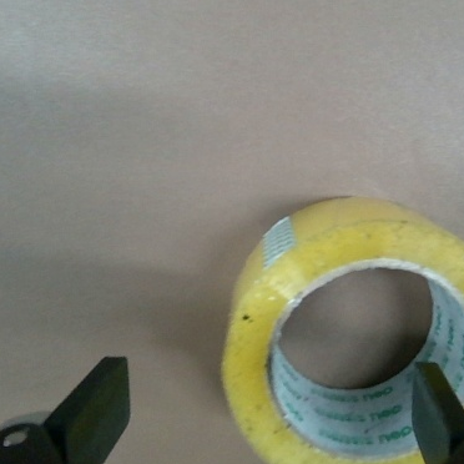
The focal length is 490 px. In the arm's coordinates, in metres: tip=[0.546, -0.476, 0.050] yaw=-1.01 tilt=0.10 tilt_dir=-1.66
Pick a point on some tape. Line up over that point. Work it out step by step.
Tape: pixel (343, 442)
Going straight down, the gripper lands at: (271, 378)
Offset right in the image ~ 0.027 m
Offset up in the image ~ -0.034 m
Image right, in the arm's axes = (cos(yaw), sin(yaw)) = (cos(-1.01), sin(-1.01)) = (0.532, -0.847)
Image up, in the arm's axes = (-sin(yaw), cos(yaw)) = (0.847, 0.532)
Move = offset right * image right + offset up * image up = 0.027 * (0.532, -0.847) + (-0.034) * (0.847, 0.532) = (-0.014, -0.041) m
Target = tip + move = (0.546, -0.476) + (-0.014, -0.041) = (0.532, -0.517) m
Length of the move = sqrt((-0.014)**2 + (-0.041)**2) = 0.043 m
Lined up already (within 0.02 m)? 0.043 >= 0.02, so no
